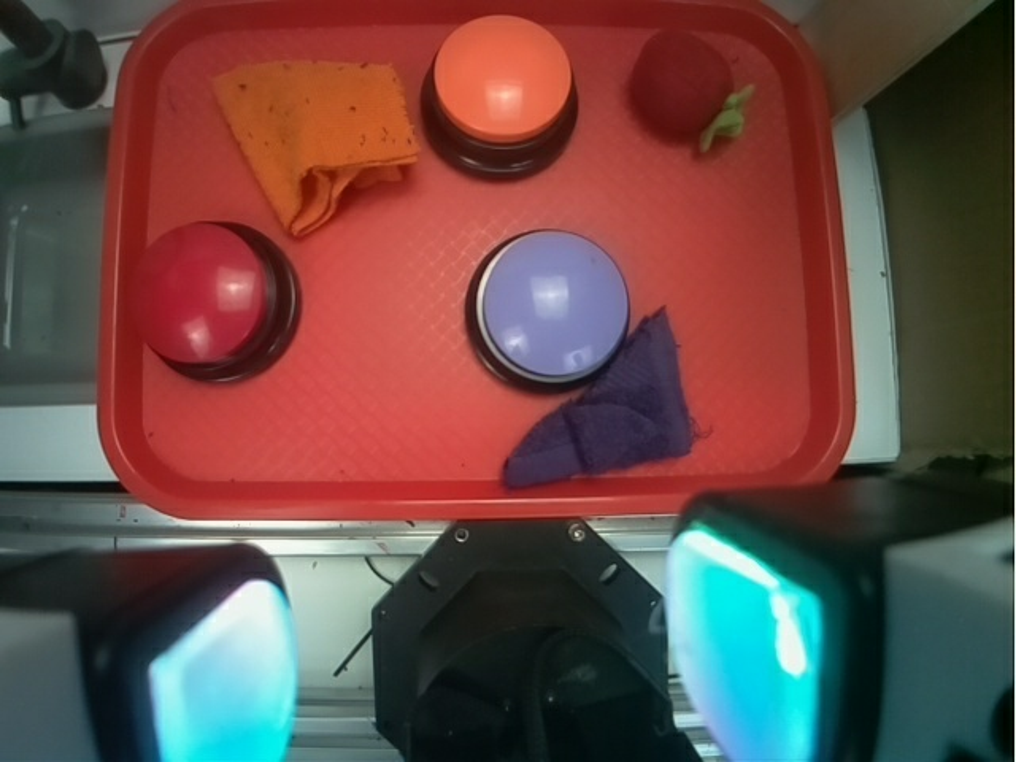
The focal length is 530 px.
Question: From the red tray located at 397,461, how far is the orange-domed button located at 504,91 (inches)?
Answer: 8.2

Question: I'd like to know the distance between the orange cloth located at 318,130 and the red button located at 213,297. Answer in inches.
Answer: 4.0

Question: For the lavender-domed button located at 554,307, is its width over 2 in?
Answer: yes

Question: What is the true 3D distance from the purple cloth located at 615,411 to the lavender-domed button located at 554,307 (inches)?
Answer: 2.5

